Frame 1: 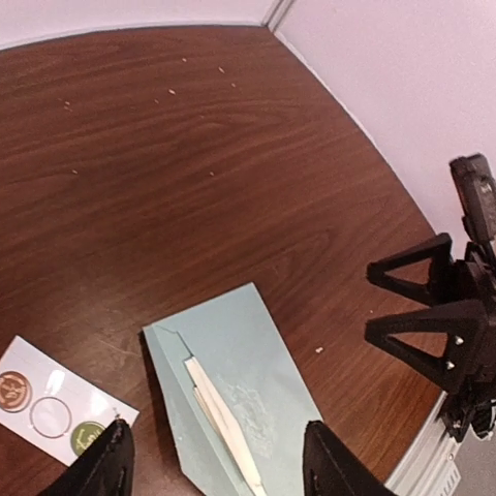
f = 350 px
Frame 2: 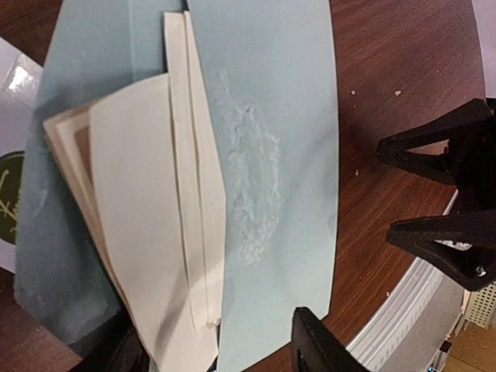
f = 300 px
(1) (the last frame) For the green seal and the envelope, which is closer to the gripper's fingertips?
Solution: green seal
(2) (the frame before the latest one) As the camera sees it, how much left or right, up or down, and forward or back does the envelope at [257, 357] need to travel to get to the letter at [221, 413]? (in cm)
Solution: 3.4 left; 4.1 down; 3.6 back
